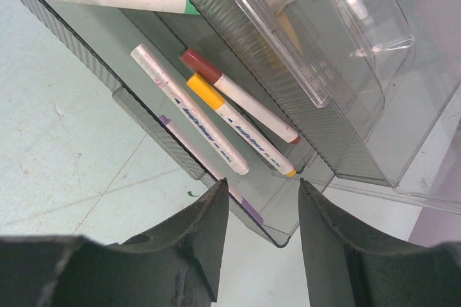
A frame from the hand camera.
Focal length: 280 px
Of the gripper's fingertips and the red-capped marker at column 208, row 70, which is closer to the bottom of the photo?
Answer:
the gripper's fingertips
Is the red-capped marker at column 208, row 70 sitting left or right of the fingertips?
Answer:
left
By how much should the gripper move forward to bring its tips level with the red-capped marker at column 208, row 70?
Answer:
around 9.9 centimeters
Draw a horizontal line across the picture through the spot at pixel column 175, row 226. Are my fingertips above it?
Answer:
yes
